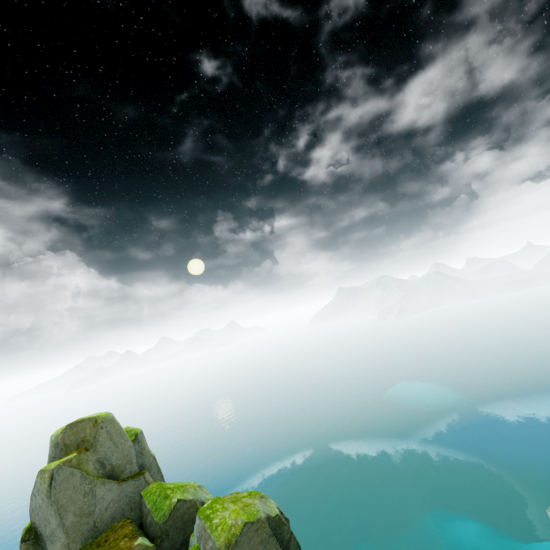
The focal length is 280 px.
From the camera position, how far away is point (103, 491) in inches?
387

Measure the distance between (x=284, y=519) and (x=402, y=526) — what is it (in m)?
52.4

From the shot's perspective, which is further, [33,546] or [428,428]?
[428,428]

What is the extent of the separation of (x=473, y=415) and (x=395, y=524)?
44.2 meters

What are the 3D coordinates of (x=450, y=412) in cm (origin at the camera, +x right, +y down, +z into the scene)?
(5013, 3910, 7844)

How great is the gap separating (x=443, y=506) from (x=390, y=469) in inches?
898

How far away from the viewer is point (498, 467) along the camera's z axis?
2243 inches

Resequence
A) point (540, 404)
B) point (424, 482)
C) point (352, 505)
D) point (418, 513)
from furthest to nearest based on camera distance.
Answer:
1. point (540, 404)
2. point (424, 482)
3. point (352, 505)
4. point (418, 513)

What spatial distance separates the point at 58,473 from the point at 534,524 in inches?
2668

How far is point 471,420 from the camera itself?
74.1m

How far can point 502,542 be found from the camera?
3688 centimetres

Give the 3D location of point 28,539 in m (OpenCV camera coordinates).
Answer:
(-8.44, 9.05, 9.42)

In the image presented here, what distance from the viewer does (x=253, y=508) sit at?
8359 millimetres

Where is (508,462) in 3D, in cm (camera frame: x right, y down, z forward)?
(4924, 3962, 5803)

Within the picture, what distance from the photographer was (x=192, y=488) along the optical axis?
10.8m

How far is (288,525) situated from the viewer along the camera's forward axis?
878 cm

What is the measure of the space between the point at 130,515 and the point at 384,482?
7151 centimetres

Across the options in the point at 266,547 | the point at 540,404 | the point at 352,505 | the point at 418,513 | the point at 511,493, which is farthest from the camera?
the point at 540,404

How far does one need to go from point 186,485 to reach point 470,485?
70.1m

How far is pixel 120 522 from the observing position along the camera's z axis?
9.61m

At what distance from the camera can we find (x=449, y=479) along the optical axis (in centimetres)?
5922

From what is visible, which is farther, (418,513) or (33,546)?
(418,513)

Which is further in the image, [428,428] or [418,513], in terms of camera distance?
[428,428]
